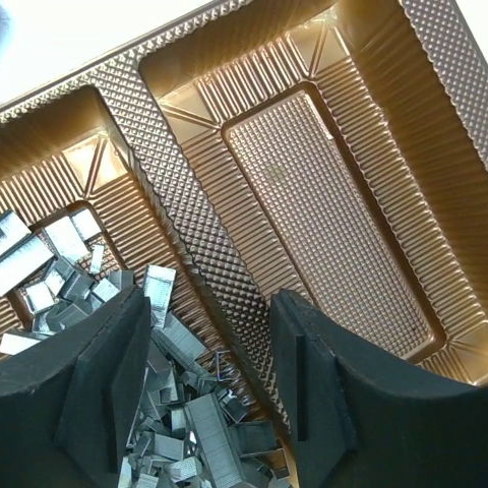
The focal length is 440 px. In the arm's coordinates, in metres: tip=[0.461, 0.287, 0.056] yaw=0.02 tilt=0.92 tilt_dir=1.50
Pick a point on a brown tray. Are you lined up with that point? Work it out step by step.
Brown tray: at (286, 146)
Where the gripper would land if lowered straight down: (209, 297)
Gap right in the picture: about 0.040 m
Gap up in the picture: about 0.065 m
Picture right, in the arm's axes = (cos(yaw), sin(yaw)) = (cos(0.02), sin(0.02)) = (1.000, 0.020)
Picture up, in the arm's axes = (-sin(yaw), cos(yaw)) = (-0.020, 1.000)
Move = gap right * picture right + gap up * picture up = 0.040 * (1.000, 0.020) + 0.065 * (-0.020, 1.000) = (0.039, 0.066) m
Goal = tip + move = (0.461, 0.287) + (0.039, 0.066) = (0.500, 0.353) m
Length of the move = sqrt(0.039^2 + 0.066^2) = 0.077 m
Lined up (within 0.02 m)? 0.077 >= 0.02, so no
